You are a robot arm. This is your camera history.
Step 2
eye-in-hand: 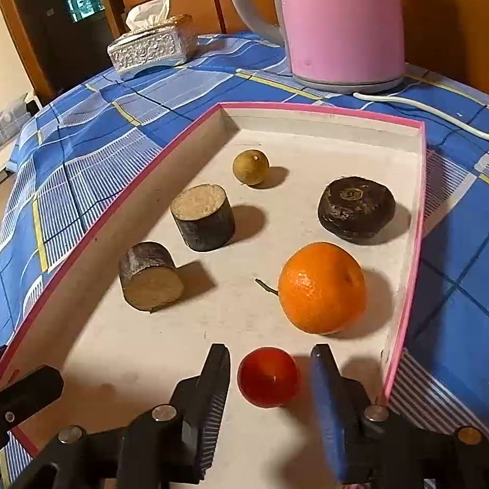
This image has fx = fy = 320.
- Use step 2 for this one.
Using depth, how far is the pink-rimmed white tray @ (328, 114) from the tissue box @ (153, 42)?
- 498mm
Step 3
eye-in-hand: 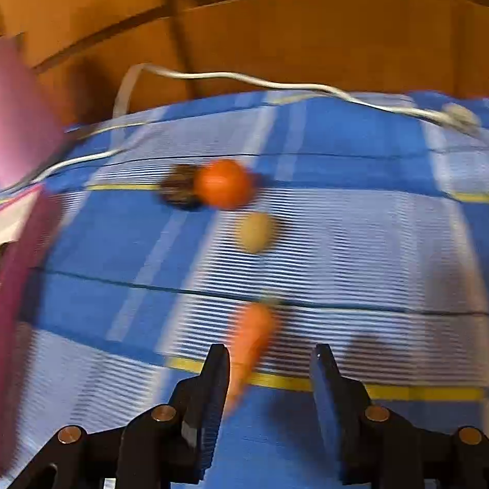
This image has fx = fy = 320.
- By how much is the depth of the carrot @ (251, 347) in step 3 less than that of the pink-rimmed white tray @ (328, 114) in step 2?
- 90mm
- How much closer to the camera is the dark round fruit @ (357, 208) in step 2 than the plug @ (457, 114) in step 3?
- 91mm
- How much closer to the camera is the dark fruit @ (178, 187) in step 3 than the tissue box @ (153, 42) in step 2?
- 250mm
